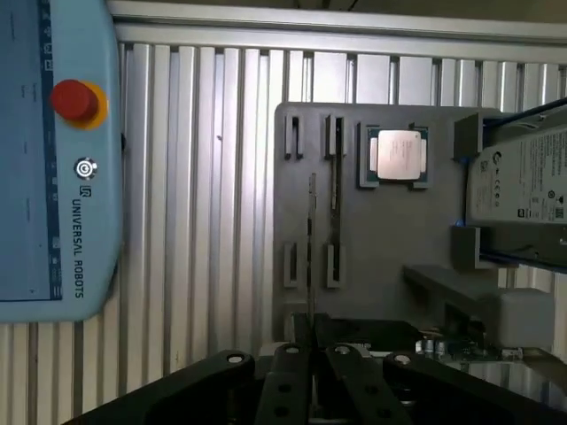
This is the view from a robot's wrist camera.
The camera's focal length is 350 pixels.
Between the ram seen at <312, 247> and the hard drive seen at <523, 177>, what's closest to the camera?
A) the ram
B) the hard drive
B
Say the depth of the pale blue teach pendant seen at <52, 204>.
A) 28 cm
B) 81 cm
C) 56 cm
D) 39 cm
A
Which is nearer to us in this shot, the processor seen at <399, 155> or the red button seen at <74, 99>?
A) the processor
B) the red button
B
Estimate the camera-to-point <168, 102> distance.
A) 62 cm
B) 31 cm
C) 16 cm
B
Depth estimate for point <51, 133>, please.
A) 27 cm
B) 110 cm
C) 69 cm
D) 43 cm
A
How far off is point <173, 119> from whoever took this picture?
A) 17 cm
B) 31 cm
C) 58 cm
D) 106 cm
B
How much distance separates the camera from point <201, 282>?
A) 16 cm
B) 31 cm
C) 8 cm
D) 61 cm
B
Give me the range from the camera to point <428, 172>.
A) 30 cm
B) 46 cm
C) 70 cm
A
